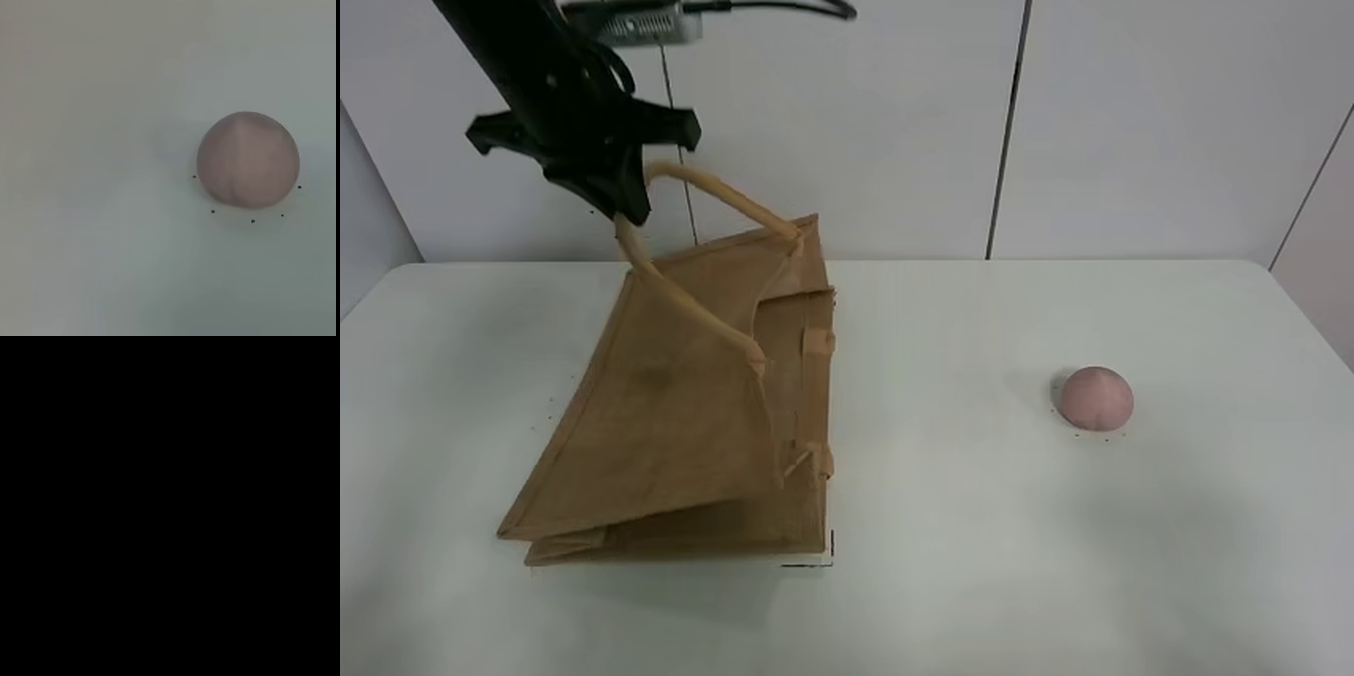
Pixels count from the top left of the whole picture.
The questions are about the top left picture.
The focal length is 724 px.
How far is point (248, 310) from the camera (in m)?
0.449
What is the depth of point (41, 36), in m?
0.628
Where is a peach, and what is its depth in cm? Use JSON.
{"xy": [248, 160], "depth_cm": 47.2}
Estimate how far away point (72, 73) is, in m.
0.596
